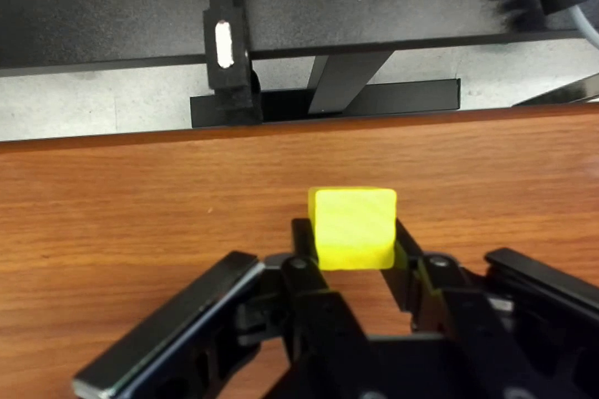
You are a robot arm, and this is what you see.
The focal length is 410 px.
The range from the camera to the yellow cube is 157 mm.
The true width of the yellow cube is 31 mm.
